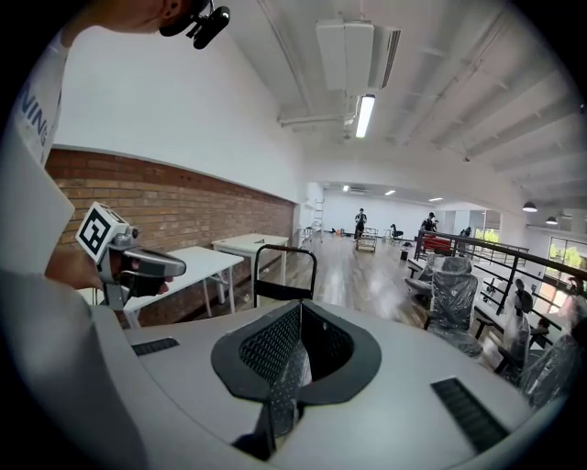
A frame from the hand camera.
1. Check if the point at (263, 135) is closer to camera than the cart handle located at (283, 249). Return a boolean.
false
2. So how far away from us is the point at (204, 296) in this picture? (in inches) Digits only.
48.9
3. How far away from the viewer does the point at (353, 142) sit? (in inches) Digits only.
131.6
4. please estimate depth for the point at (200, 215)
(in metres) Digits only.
1.167
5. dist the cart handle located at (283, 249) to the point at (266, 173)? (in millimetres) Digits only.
1450
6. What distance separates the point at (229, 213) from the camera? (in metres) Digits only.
1.558
